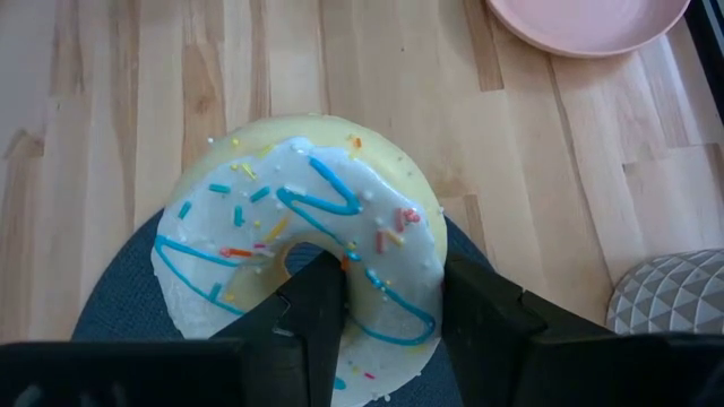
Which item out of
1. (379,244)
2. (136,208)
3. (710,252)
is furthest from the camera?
(136,208)

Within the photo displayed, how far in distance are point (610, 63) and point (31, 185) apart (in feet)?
1.817

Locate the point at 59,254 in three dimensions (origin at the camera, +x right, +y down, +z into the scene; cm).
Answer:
(-26.6, 4.7, 32.3)

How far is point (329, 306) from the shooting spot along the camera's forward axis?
0.076 m

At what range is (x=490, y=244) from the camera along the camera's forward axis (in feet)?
1.019

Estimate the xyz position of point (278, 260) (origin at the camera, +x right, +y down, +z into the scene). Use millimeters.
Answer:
(-21, 16, 97)

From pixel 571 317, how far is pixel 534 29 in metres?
0.361

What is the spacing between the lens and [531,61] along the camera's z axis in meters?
0.347

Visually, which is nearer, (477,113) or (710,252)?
(710,252)

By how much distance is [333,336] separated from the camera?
81mm

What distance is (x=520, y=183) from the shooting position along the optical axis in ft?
1.054

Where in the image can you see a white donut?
[301, 244]

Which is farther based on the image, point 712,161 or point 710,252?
point 712,161

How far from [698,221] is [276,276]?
37.3 cm

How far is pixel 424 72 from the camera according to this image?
13.72 inches

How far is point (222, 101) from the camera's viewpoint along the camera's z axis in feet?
1.149

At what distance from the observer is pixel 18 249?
0.326 meters

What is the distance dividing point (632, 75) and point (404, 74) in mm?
213
